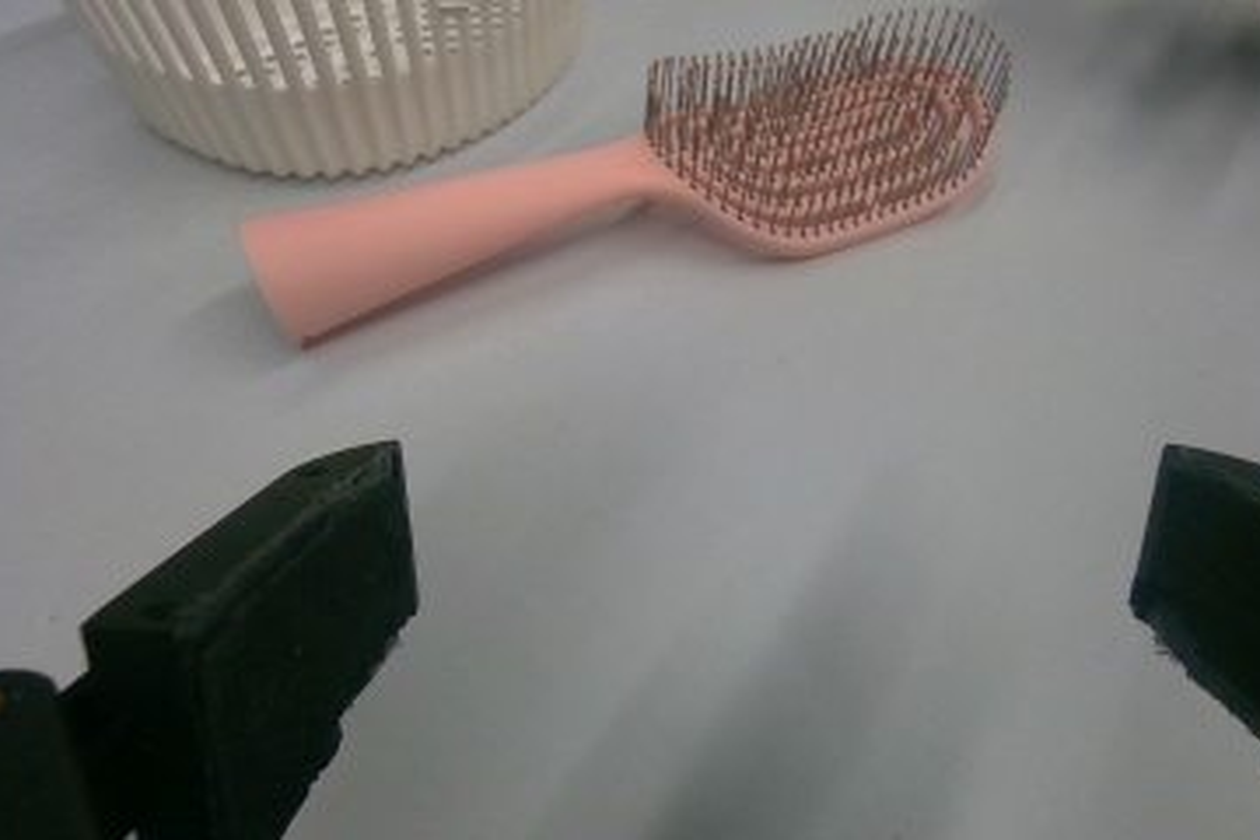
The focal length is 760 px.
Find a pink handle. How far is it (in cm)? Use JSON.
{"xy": [344, 253], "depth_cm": 17.6}
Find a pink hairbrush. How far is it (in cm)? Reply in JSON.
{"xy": [813, 138], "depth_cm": 23.9}
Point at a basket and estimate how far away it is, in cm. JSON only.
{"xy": [306, 89], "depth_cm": 19.5}
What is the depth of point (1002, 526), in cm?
17.9
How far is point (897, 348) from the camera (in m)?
0.209
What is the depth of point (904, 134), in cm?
24.5
